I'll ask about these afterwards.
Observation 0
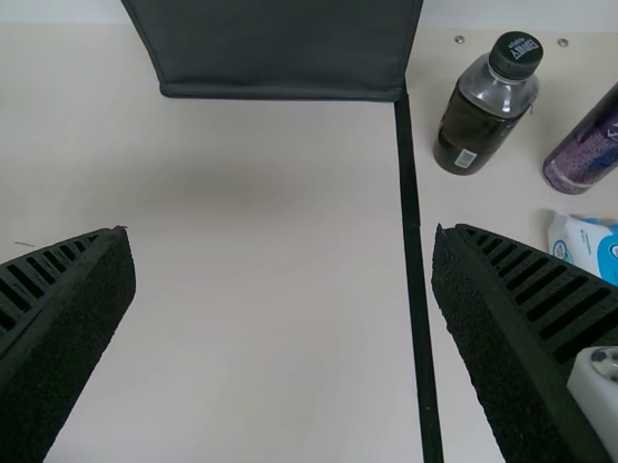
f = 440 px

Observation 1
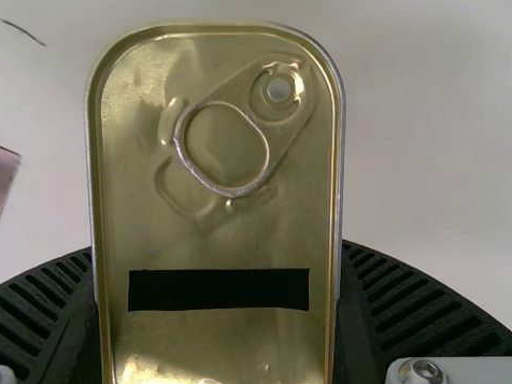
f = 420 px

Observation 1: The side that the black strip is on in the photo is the left.
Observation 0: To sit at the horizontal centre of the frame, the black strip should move left.
